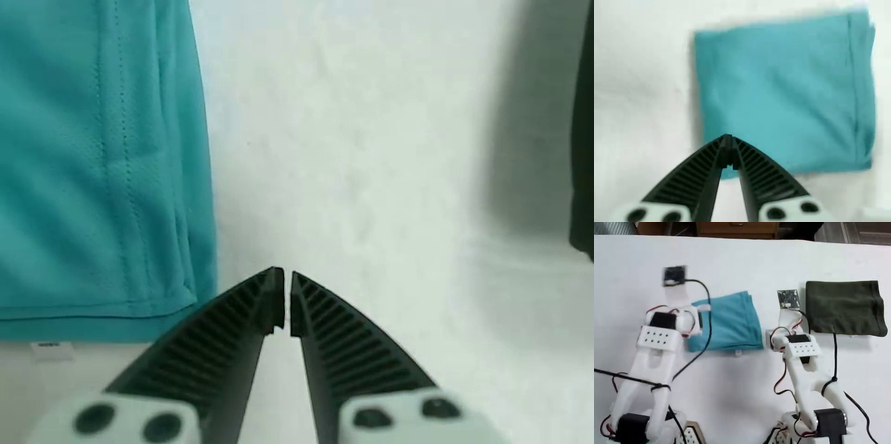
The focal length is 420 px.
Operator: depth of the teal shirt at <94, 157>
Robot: The teal shirt at <94, 157> sits 13.5 centimetres from the camera.
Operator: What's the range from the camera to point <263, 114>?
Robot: Measured from the camera, point <263, 114> is 15.5 centimetres away.
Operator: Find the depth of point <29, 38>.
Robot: The camera sees point <29, 38> at a depth of 13.9 centimetres.
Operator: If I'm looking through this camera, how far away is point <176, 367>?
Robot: Judging by eye, point <176, 367> is 8.9 centimetres from the camera.
